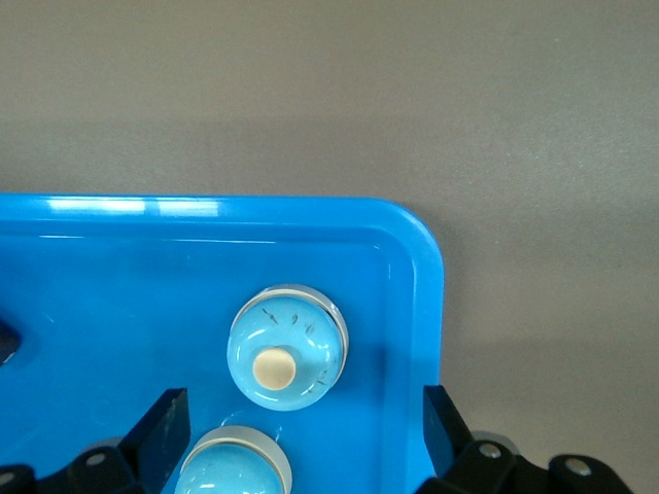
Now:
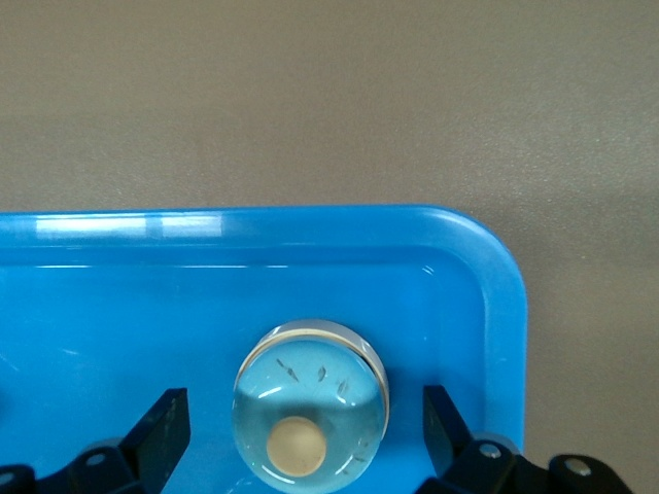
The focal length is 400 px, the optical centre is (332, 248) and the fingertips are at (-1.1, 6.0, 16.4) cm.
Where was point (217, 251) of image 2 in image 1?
[220, 229]
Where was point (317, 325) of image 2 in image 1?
[295, 288]
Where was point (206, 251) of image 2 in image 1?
[210, 228]
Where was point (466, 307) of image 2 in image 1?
[404, 277]
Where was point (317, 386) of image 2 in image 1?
[291, 327]
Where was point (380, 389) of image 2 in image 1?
[339, 336]
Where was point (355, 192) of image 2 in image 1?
[327, 187]
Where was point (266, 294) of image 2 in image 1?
[257, 263]
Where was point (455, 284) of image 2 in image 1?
[398, 260]
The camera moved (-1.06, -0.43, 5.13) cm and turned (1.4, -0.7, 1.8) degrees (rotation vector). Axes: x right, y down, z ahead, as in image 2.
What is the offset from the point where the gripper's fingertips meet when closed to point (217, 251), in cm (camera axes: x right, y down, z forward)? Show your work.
In image 1: (220, 229)
Lens distortion: small
With the camera's turn undone = (220, 229) rotated by (-1.4, 0.7, -1.8) degrees = (225, 242)
Disparity in y = 242 - 251 = -9 px, too small to triangulate
Depth by eye ≈ 14.6 cm
Right of the camera = (x - centre x) · depth / focal length = (217 - 332) · 14.6 / 400 = -4.2 cm
Down from the camera = (y - centre y) · depth / focal length = (251 - 248) · 14.6 / 400 = 0.1 cm
From the fingertips = (right, down, depth) - fingertips = (-4.2, 0.1, 14.6) - (-1.1, 6.0, 16.4) = (-3.1, -5.9, -1.8) cm
Between the fingers? no
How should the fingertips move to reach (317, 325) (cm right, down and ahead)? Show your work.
In image 1: (295, 288)
Lens distortion: small
With the camera's turn undone = (295, 288) rotated by (-1.4, 0.7, -1.8) degrees = (301, 299)
Disparity in y = 299 - 325 = -26 px
Pixels from centre = 299 - 248 = 51 px
Depth = (focal length · move down - pixels from centre · move ahead) / disparity = (400 · (-0.43) - 51 · 5.13) / (-26) = (-172 - 261.63) / (-26) = -433.63 / (-26) = 16.7 cm
Right of the camera = (x - centre x) · depth / focal length = (317 - 332) · 16.7 / 400 = -0.6 cm
Down from the camera = (y - centre y) · depth / focal length = (325 - 248) · 16.7 / 400 = 3.2 cm
From the fingertips = (right, down, depth) - fingertips = (-0.6, 3.2, 16.7) - (-1.1, 6.0, 16.4) = (0.5, -2.8, 0.3) cm
Between the fingers? no
